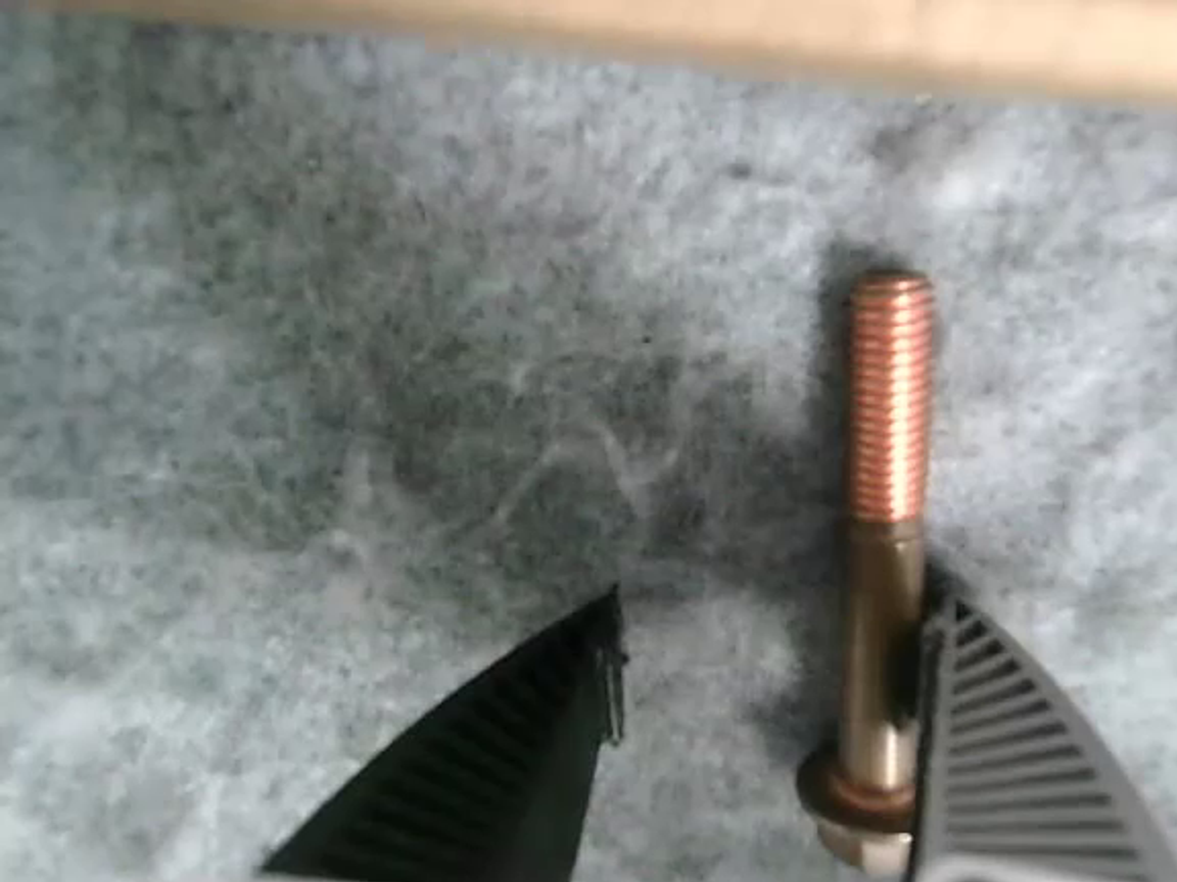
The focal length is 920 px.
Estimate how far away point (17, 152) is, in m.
0.10
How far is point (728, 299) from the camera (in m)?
0.10
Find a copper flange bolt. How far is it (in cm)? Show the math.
Position in the image: (855, 785)
Endpoints: (851, 861), (882, 274)
Span in pixels = √((882 − 851)² + (861 − 274)²) = 588 px
Real span ≈ 7.2 cm
Depth = focal length × real span ÷ span in pixels = 920 × 7.2 ÷ 588 = 11.3 cm
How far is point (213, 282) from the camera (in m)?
0.10
